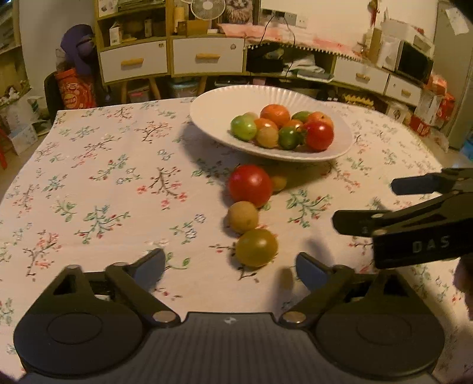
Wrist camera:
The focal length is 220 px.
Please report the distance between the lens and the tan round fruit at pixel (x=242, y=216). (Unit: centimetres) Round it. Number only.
17
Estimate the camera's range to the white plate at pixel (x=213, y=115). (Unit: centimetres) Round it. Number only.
27
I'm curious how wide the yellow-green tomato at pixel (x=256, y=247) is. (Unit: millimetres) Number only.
31
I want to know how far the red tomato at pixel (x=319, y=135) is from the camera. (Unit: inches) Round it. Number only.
8
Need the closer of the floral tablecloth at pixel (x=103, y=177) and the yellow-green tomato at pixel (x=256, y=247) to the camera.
yellow-green tomato
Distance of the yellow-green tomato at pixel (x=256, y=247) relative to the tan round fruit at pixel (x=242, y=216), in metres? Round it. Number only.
0.03
